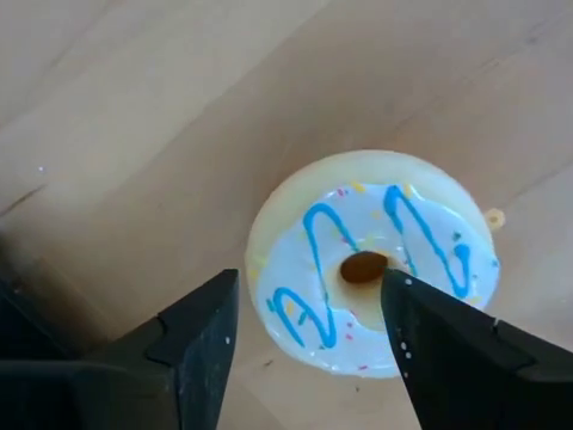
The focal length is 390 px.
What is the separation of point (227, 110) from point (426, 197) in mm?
71

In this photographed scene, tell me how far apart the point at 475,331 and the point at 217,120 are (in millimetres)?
101

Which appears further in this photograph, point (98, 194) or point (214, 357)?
point (98, 194)

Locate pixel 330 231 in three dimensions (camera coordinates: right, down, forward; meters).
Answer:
(0.012, 0.005, 0.113)

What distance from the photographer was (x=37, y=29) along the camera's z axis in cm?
12.4

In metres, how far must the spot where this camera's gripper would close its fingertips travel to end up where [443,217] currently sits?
0.045

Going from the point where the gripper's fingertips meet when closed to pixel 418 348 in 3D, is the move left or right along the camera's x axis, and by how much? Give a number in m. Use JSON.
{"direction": "right", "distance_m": 0.025}

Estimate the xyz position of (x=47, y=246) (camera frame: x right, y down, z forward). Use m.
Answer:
(-0.097, 0.013, 0.150)

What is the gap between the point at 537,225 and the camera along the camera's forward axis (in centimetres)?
14.6

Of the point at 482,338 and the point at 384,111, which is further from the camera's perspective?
the point at 384,111

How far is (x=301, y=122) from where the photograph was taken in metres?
0.134

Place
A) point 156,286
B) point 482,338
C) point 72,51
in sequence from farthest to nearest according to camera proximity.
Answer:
point 156,286, point 72,51, point 482,338

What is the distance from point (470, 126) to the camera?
0.135m

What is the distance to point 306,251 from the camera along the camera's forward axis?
0.376ft

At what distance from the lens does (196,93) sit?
0.131 metres

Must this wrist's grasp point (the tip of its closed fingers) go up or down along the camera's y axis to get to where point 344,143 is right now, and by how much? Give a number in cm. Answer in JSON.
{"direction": "up", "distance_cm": 4.5}

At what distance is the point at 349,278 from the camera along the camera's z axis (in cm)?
12.4

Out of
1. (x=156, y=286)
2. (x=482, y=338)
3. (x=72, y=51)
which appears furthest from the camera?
(x=156, y=286)

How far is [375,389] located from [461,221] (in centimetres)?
9.5

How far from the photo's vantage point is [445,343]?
75 mm

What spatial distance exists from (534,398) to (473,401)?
0.048 feet

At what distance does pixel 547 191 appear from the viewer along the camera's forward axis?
0.465 ft

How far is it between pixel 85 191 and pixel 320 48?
3.93 inches

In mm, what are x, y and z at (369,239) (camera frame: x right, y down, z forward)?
(24, 7, 112)

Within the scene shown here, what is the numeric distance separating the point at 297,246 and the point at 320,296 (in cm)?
1.7

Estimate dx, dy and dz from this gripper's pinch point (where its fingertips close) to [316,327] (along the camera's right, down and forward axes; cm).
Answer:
(0.6, 1.4, 1.0)
